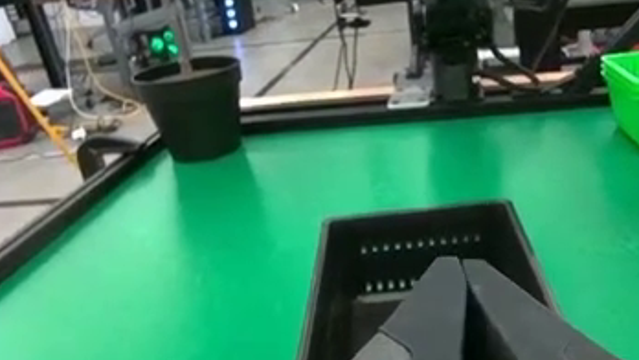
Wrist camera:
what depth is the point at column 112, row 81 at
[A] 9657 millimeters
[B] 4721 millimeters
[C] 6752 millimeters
B

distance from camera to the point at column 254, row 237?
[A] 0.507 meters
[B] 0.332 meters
A

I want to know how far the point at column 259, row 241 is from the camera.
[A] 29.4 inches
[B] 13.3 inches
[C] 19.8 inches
C

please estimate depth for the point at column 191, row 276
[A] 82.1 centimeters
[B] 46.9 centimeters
B

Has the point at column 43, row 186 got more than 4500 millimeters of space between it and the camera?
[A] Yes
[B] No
B

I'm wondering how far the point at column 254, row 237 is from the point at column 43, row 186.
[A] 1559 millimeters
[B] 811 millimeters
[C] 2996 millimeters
C

